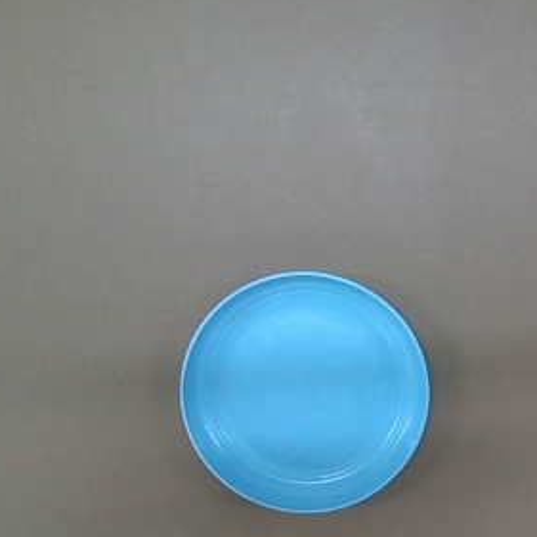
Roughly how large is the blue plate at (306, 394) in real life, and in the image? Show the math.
True size ≈ 20.0 cm
Opposite edges: (180, 392), (430, 392)
Apparent size = 430 - 180 = 250 px
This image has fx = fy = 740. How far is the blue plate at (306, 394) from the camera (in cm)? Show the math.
Distance = focal length · true size / apparent size = 740 · 20.0 / 250 = 59.2 cm
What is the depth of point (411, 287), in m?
0.603
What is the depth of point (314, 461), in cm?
61.7
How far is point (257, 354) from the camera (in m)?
0.602
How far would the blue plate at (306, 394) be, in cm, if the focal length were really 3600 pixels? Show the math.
Distance = focal length · true size / apparent size = 3600 · 20.0 / 250 = 288.0 cm
